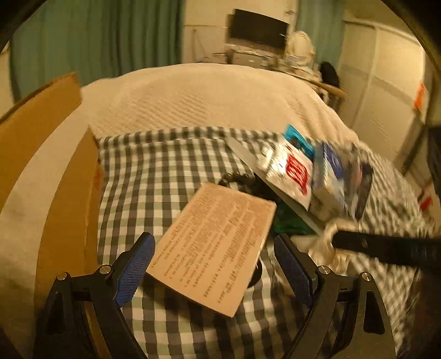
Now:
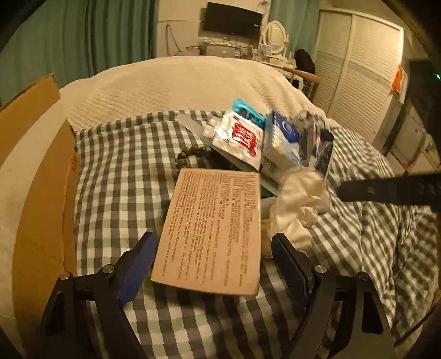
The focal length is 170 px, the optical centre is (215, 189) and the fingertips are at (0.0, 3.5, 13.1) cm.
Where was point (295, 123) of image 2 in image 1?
[340, 154]
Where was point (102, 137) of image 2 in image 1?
[130, 149]
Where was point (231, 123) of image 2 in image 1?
[285, 154]
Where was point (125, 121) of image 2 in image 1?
[157, 133]
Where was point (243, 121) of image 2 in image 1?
[295, 151]
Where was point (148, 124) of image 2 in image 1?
[184, 140]
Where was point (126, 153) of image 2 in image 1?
[158, 173]
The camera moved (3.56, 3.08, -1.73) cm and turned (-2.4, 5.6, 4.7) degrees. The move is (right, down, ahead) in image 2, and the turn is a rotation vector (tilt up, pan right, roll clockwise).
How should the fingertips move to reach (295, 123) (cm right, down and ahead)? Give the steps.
Same point in image 1: (340, 154)
Lens distortion: too large to triangulate
Estimated depth ≈ 19.5 cm
Right of the camera ≈ 10.6 cm
Down from the camera ≈ -8.7 cm
From the fingertips = (right, down, depth) − fingertips = (10.6, -8.7, 19.5) − (0.0, 3.5, 13.1) = (10.6, -12.2, 6.4) cm
Between the fingers? no
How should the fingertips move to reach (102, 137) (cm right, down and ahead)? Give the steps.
Same point in image 1: (130, 149)
Lens distortion: too large to triangulate
Estimated depth ≈ 24.2 cm
Right of the camera ≈ -20.0 cm
Down from the camera ≈ -9.1 cm
From the fingertips = (right, down, depth) − fingertips = (-20.0, -9.1, 24.2) − (0.0, 3.5, 13.1) = (-20.0, -12.6, 11.1) cm
Between the fingers? no
